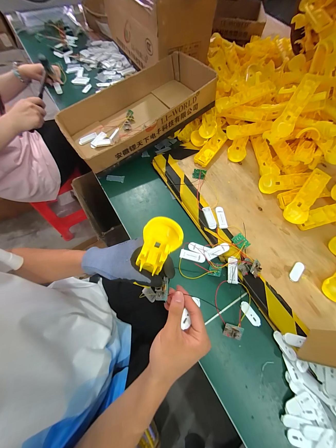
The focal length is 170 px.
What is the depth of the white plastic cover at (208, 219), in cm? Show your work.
Endpoints: (205, 207), (214, 229)
True span ≈ 5.9 cm
Span in pixels = √((214 - 205)² + (229 - 207)²) = 24 px
Distance from the camera = focal length · true span / span in pixels = 170 · 5.9 / 24 = 41.8 cm
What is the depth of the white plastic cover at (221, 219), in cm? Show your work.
Endpoints: (218, 206), (223, 229)
True span ≈ 5.7 cm
Span in pixels = √((223 - 218)² + (229 - 206)²) = 24 px
Distance from the camera = focal length · true span / span in pixels = 170 · 5.7 / 24 = 40.4 cm
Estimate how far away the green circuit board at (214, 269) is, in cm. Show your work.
Endpoints: (216, 263), (214, 276)
True span ≈ 2.9 cm
Span in pixels = √((216 - 214)² + (276 - 263)²) = 13 px
Distance from the camera = focal length · true span / span in pixels = 170 · 2.9 / 13 = 37.9 cm
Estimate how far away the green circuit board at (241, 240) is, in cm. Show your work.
Endpoints: (234, 235), (246, 248)
True span ≈ 3.8 cm
Span in pixels = √((246 - 234)² + (248 - 235)²) = 18 px
Distance from the camera = focal length · true span / span in pixels = 170 · 3.8 / 18 = 35.9 cm
